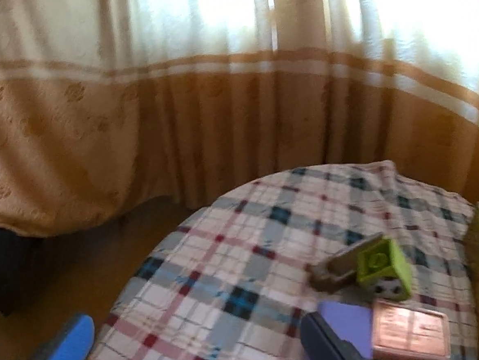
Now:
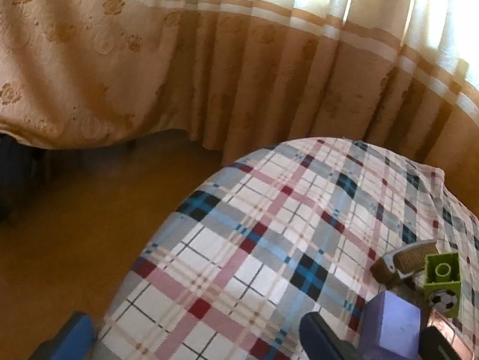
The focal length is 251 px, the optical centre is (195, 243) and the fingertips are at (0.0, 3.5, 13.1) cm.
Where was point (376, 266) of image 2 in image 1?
[311, 277]
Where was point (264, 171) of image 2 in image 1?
[201, 227]
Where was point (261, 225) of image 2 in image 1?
[195, 272]
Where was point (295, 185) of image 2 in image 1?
[226, 232]
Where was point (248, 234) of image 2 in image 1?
[185, 282]
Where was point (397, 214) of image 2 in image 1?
[339, 223]
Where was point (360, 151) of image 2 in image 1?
[297, 177]
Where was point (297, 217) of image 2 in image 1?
[228, 258]
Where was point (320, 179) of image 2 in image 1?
[252, 219]
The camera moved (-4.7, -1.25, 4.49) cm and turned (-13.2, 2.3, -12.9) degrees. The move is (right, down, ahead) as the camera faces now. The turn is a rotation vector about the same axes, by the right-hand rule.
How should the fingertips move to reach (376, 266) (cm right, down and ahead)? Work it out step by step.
In image 1: (311, 277)
Lens distortion: too large to triangulate
Estimated depth ≈ 13.8 cm
Right of the camera ≈ 12.3 cm
Down from the camera ≈ 1.6 cm
From the fingertips = (right, down, depth) - fingertips = (12.3, 1.6, 13.8) - (0.0, 3.5, 13.1) = (12.3, -1.9, 0.7) cm
If I closed now, would that point be between the fingertips? no
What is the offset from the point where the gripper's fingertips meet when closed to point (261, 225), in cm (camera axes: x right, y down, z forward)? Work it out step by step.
In image 1: (195, 272)
Lens distortion: small
With the camera's turn undone = (195, 272) rotated by (13.2, -2.3, 12.9) degrees = (185, 213)
Disparity in x = 185 - 261 = -76 px
Pixels from centre = 185 - 195 = -10 px
Depth = (focal length * move right - pixels from centre * move ahead) / disparity = (251 * (-4.7) - (-10) * 4.49) / (-76) = (-1179.7 - (-44.9)) / (-76) = -1134.8 / (-76) = 14.9 cm
Right of the camera = (x - centre x) * depth / focal length = (261 - 195) * 14.9 / 251 = 3.9 cm
Down from the camera = (y - centre y) * depth / focal length = (225 - 243) * 14.9 / 251 = -1.1 cm
From the fingertips = (right, down, depth) - fingertips = (3.9, -1.1, 14.9) - (0.0, 3.5, 13.1) = (3.9, -4.6, 1.8) cm
If I closed now, would that point be between the fingertips? no
